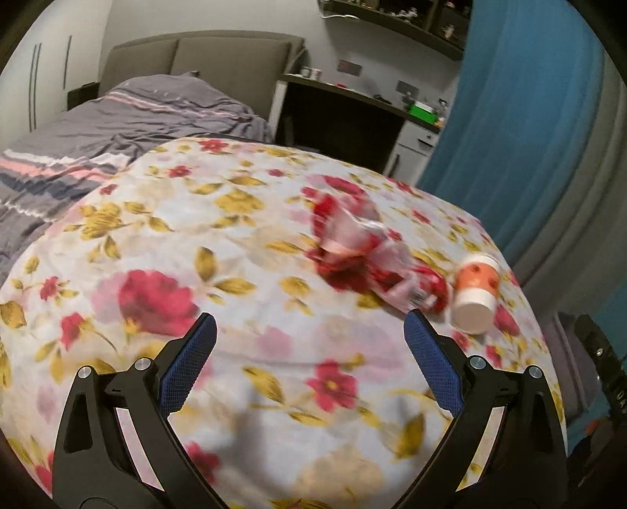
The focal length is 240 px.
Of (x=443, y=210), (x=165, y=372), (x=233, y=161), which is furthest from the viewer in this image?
(x=443, y=210)

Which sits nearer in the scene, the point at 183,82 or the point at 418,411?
the point at 418,411

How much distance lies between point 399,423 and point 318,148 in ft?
5.24

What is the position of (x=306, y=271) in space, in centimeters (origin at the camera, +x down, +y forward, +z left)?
(2.2, 24.1, 0.5)

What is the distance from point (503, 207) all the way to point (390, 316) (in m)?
0.70

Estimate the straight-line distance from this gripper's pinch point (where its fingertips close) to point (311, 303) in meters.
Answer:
0.08

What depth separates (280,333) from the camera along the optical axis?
0.18 metres

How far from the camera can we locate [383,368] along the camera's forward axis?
0.18m

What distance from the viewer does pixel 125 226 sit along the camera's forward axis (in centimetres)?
21.5

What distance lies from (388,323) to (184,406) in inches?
7.55

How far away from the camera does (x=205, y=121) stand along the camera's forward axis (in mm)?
954

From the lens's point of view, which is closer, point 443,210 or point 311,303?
point 311,303

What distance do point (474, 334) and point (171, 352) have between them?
30.6 centimetres

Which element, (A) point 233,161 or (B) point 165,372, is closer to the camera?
(B) point 165,372

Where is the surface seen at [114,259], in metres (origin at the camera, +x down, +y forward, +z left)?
(0.010, 0.180, 0.197)

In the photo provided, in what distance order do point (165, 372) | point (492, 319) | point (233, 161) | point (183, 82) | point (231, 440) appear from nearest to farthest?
1. point (165, 372)
2. point (231, 440)
3. point (492, 319)
4. point (233, 161)
5. point (183, 82)

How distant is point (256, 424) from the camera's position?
12.3cm

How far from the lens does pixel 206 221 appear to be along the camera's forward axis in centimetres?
25.9

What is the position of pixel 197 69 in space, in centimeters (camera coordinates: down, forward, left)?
(-124.9, 115.5, 78.4)

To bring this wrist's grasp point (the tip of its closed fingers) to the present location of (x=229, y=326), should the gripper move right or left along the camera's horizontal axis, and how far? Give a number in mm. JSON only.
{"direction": "left", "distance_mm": 65}

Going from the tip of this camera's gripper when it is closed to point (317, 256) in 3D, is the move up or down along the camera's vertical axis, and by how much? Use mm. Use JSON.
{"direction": "up", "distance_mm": 27}

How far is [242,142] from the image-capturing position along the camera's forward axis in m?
0.48

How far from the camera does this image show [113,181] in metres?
0.27

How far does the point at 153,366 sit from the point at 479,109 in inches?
49.75

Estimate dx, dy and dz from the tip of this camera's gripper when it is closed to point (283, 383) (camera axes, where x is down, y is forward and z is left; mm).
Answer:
(61, 22, 19)

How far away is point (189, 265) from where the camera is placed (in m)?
0.21

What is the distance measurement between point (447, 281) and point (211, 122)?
3.777ft
